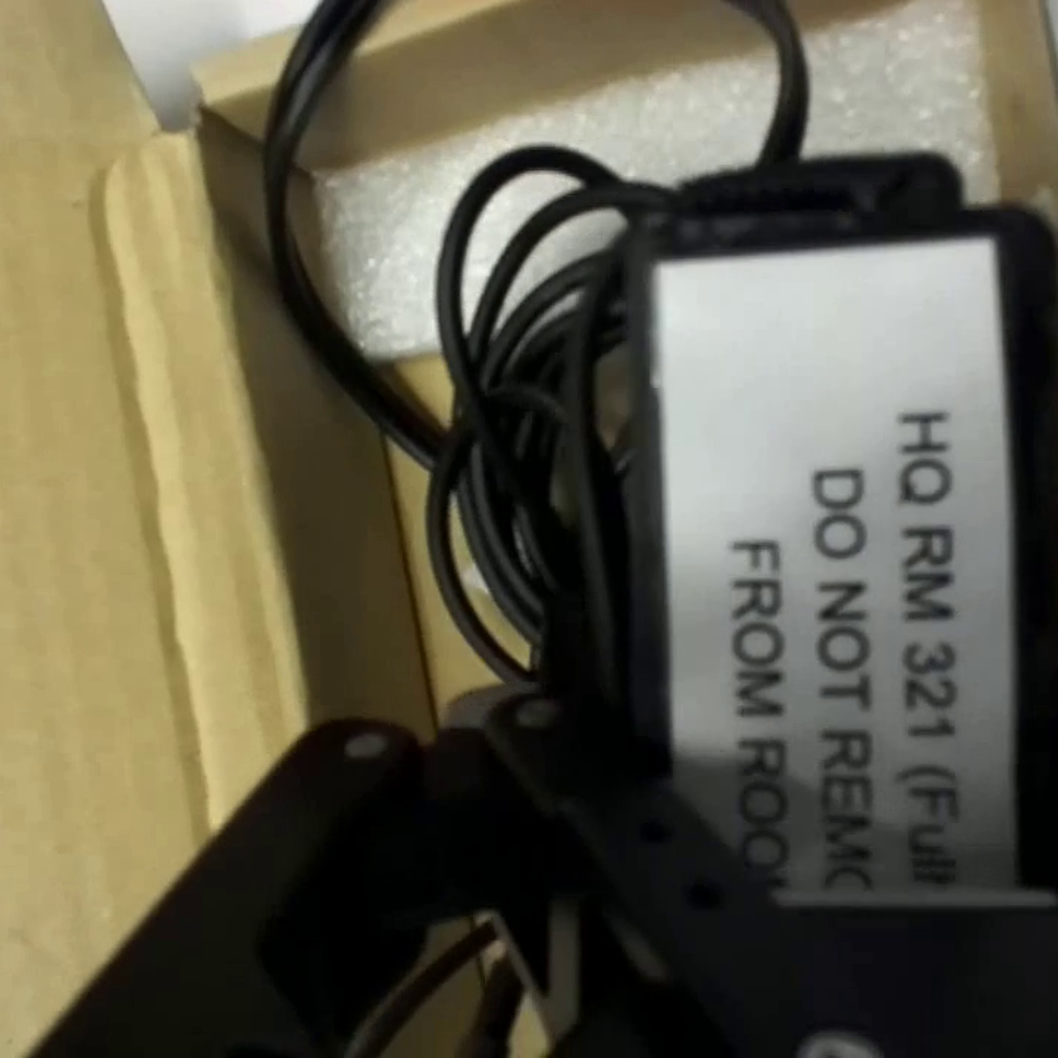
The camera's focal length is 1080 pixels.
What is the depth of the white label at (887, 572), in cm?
11.0
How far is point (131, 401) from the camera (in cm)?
16.0
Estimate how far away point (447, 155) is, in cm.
19.7
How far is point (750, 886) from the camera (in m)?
0.089
